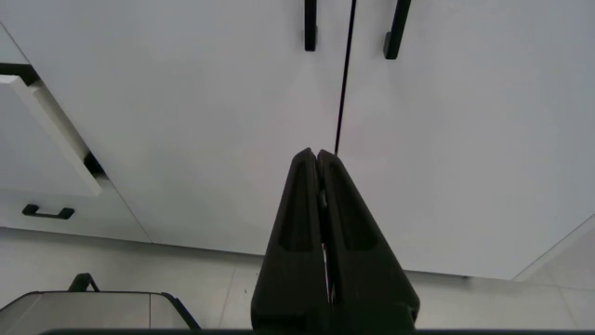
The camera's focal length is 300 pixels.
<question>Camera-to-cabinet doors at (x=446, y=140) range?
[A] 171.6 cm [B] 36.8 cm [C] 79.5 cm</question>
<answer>[B] 36.8 cm</answer>
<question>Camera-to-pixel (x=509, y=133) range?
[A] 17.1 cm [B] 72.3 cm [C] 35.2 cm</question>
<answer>[C] 35.2 cm</answer>
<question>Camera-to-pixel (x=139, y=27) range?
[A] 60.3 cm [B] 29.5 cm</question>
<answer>[B] 29.5 cm</answer>
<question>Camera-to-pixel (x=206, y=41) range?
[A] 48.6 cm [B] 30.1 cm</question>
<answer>[B] 30.1 cm</answer>
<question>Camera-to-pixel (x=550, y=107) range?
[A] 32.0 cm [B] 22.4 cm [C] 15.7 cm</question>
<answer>[A] 32.0 cm</answer>
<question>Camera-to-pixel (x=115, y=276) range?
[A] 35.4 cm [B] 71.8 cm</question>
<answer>[B] 71.8 cm</answer>
